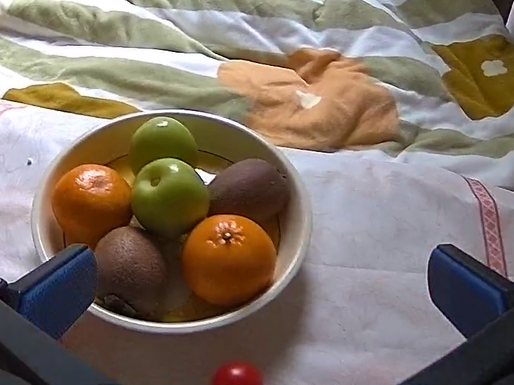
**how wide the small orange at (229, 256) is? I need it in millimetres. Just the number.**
61

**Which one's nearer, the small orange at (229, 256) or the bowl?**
small orange

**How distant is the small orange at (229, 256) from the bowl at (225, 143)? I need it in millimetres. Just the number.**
135

